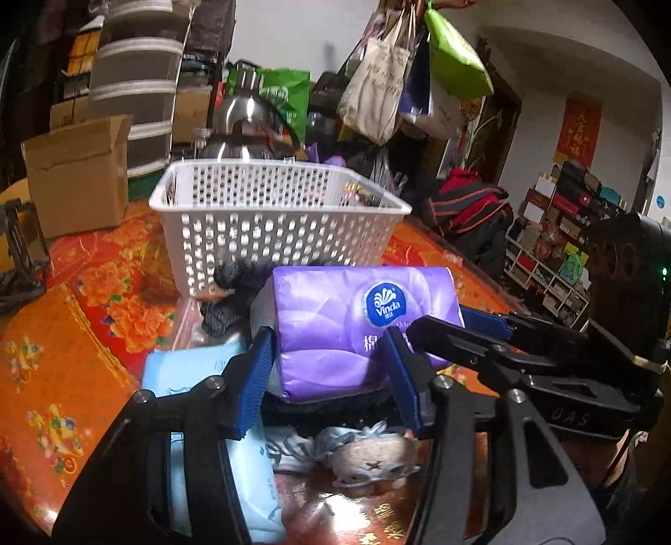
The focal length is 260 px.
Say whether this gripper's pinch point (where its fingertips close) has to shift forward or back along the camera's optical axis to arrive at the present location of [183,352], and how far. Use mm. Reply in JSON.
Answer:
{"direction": "forward", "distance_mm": 31}

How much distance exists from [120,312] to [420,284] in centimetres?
30.4

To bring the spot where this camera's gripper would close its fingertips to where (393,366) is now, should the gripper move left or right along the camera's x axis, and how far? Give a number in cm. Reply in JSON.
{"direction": "right", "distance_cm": 2.8}

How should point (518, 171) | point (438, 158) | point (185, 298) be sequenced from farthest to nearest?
point (518, 171), point (438, 158), point (185, 298)

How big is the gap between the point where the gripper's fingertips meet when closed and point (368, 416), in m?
0.073

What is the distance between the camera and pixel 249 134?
0.403 meters

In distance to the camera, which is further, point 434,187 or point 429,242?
point 434,187

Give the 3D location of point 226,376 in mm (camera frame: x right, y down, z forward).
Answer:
(-38, 41, 85)

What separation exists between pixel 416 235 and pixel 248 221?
0.453 metres

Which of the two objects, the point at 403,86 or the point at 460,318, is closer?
the point at 460,318

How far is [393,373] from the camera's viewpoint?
0.100m

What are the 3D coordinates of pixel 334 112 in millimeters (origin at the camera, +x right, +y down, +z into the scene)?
(30, -746, 1095)

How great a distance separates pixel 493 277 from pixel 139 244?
940 millimetres

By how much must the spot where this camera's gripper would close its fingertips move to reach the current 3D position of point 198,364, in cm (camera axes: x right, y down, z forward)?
(-9.0, 3.4, 2.4)

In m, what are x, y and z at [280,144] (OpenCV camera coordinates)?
(-0.084, -0.214, 0.412)

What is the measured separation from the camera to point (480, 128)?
1.833 metres

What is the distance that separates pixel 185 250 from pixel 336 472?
222 mm

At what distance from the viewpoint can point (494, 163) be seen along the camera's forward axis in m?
2.412

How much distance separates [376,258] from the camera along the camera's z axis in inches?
13.45

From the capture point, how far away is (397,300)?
140mm

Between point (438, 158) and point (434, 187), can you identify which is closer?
point (434, 187)

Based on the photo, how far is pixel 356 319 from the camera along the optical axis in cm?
12.5

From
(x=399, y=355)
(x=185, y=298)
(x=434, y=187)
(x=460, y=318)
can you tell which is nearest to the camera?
(x=399, y=355)

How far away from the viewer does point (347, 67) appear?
76.4 centimetres

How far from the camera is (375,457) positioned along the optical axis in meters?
0.116

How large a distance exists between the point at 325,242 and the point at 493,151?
9.951 feet

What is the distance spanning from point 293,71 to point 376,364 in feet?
3.806
